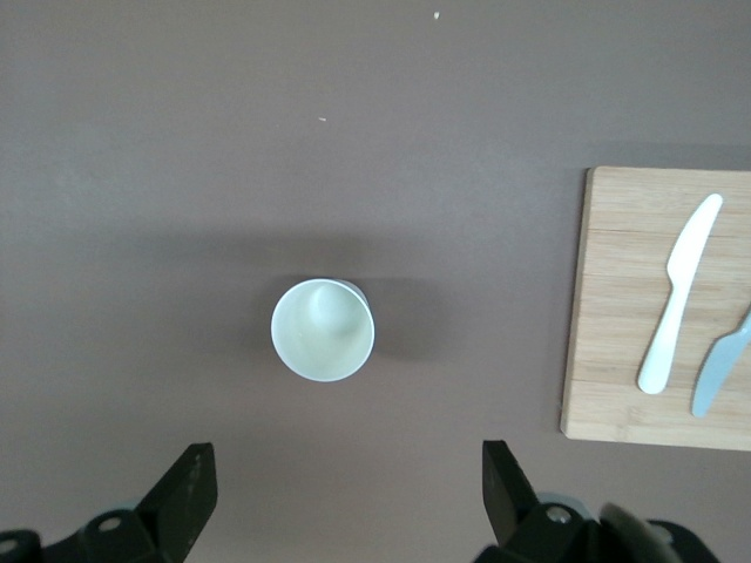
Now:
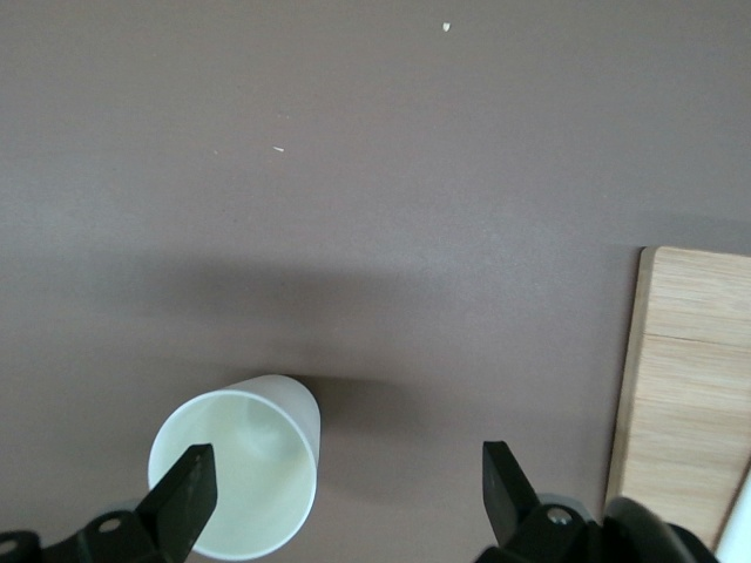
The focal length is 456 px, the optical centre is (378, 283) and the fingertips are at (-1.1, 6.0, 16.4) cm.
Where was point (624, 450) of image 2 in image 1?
[578, 311]
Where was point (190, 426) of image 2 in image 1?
[286, 315]
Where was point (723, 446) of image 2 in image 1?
[645, 302]
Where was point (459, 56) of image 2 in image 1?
[447, 37]
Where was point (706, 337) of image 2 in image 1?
[632, 228]
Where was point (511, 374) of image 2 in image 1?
[499, 266]
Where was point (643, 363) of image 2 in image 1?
[589, 249]
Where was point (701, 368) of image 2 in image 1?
[629, 250]
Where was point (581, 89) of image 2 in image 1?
[540, 53]
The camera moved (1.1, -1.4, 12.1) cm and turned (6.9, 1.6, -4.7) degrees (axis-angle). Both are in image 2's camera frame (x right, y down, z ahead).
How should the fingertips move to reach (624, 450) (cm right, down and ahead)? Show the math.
In image 1: (578, 311)
Lens distortion: small
Corrected for the turn = (578, 311) rotated by (-6.9, -1.6, 4.7) degrees = (561, 382)
Parallax in y = 382 - 450 = -68 px
Pixels from centre = 382 - 283 = 99 px
Depth = (focal length · move down - pixels from centre · move ahead) / parallax = (456 · (-1.4) - 99 · 12.1) / (-68) = (-638.4 - 1197.9) / (-68) = -1836.3 / (-68) = 27.0 cm
Right of the camera ≈ 14.7 cm
Down from the camera ≈ 10.1 cm
From the fingertips = (right, down, depth) - fingertips = (14.7, 10.1, 27.0) - (-1.1, 6.0, 16.4) = (15.8, 4.1, 10.6) cm
Between the fingers? no
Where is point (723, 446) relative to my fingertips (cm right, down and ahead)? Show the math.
In image 1: (645, 302)
Lens distortion: small
Corrected for the turn = (645, 302) rotated by (-6.9, -1.6, 4.7) degrees = (627, 378)
Parallax in x = 627 - 723 = -96 px
Pixels from centre = 627 - 378 = 249 px
Depth = (focal length · move right - pixels from centre · move ahead) / parallax = (456 · 1.1 - 249 · 12.1) / (-96) = (501.6 - 3012.9) / (-96) = -2511.3 / (-96) = 26.2 cm
Right of the camera ≈ 20.1 cm
Down from the camera ≈ 9.5 cm
From the fingertips = (right, down, depth) - fingertips = (20.1, 9.5, 26.2) - (-1.1, 6.0, 16.4) = (21.2, 3.5, 9.8) cm
Between the fingers? no
